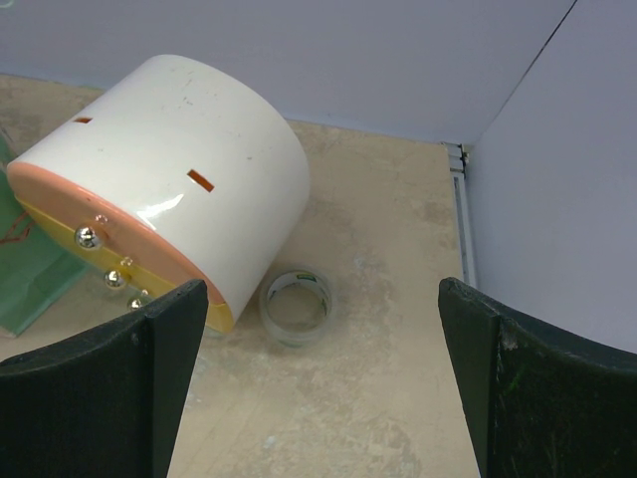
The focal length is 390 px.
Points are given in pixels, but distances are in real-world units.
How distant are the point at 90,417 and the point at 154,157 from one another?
259mm

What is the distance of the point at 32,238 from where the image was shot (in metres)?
0.405

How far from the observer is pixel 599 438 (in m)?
0.064

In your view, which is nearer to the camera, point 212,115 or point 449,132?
point 212,115

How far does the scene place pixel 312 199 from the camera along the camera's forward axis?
604mm

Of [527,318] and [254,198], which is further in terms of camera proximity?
[254,198]

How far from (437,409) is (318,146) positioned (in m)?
0.435

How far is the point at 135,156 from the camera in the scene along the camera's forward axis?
295mm

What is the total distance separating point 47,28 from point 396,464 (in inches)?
30.67

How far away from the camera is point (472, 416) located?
0.117 m

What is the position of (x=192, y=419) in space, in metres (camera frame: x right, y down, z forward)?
(-0.150, 0.199, 0.440)

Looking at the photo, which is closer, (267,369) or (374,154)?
(267,369)

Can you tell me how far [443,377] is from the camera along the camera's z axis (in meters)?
0.503

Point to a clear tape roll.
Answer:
(296, 308)

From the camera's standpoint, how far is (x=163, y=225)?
282mm

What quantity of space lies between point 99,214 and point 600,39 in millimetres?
542

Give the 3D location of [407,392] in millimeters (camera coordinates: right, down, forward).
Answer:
(103, 186, 488)

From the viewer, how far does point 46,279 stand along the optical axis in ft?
1.479
